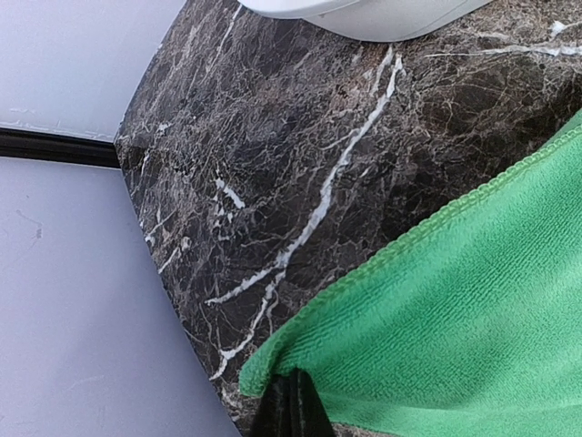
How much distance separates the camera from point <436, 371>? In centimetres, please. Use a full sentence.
The distance between the lens and point <436, 371> is 11.6 centimetres.

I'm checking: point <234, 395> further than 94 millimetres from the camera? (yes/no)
Yes.

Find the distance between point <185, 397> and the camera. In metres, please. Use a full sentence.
From the lens, point <185, 397> is about 0.258 metres away.

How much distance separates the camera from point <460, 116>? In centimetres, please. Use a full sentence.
Point <460, 116> sits 13.1 centimetres from the camera.

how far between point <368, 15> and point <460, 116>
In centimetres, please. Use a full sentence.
Measured in 3D, the distance from point <368, 15> to point <460, 116> is 6.7 centimetres.

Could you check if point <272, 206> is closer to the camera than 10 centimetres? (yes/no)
No.

